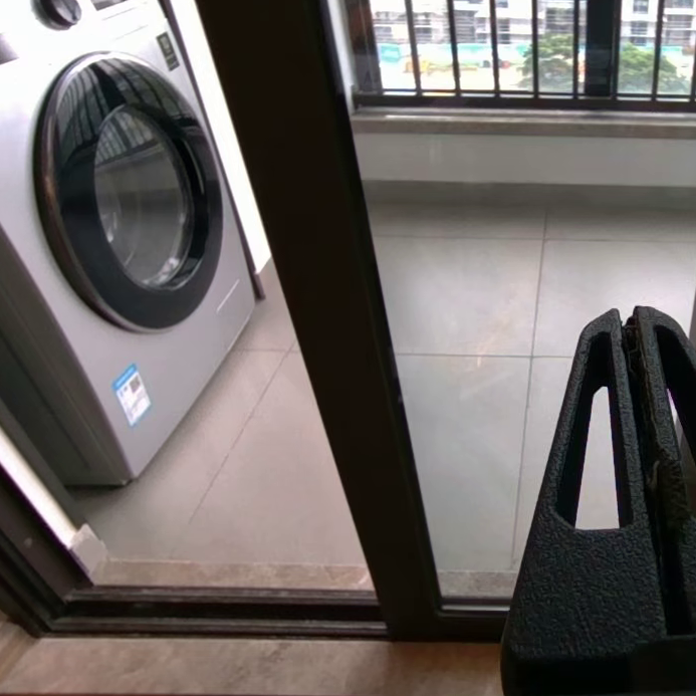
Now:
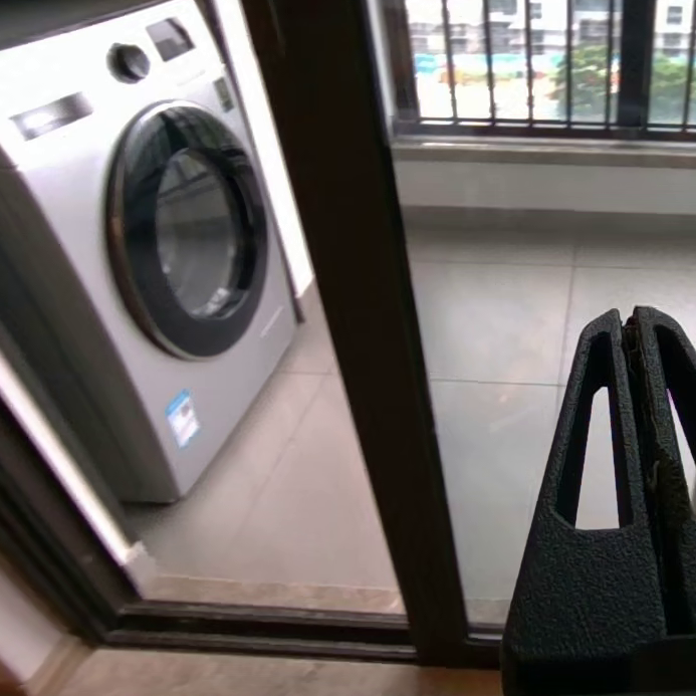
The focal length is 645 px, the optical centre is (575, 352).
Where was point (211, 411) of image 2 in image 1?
[163, 387]
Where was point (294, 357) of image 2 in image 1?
[254, 334]
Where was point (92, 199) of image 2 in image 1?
[19, 154]
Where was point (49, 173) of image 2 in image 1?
out of view
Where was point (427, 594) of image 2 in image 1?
[397, 569]
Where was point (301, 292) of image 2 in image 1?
[260, 268]
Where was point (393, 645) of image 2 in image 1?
[362, 621]
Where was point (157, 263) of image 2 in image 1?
[99, 231]
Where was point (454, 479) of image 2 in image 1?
[422, 450]
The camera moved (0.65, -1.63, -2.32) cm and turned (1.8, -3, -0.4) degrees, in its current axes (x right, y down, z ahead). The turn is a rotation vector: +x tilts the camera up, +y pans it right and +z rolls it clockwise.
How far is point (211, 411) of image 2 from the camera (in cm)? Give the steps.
Match in image 1: (163, 387)
Lens distortion: small
Without the rotation = (163, 387) rotated by (-1.8, 3, 0.4) degrees = (208, 403)
Disparity in y = 403 - 411 = -8 px, too small to triangulate
Depth ≈ 126.4 cm
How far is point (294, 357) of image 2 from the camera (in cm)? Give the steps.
Match in image 1: (254, 334)
Lens distortion: small
Without the rotation = (254, 334) rotated by (-1.8, 3, 0.4) degrees = (295, 352)
Disparity in y = 352 - 357 = -5 px, too small to triangulate
Depth ≈ 159.8 cm
